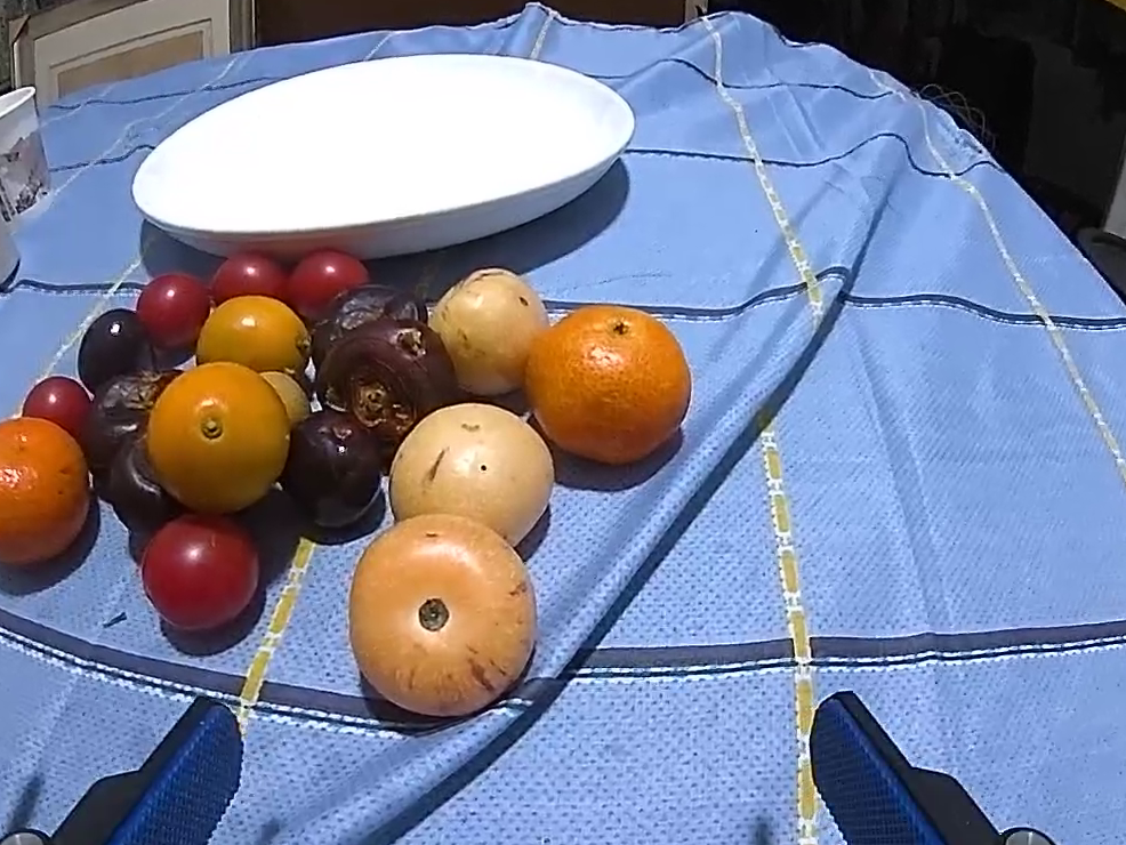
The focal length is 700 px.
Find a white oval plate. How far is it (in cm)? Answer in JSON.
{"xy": [400, 154], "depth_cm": 34.6}
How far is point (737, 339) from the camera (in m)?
0.24
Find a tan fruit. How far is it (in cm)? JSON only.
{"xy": [482, 464], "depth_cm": 16.9}
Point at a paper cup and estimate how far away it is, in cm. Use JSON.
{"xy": [7, 129], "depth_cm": 29.8}
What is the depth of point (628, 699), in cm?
15.9
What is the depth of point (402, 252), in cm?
25.7
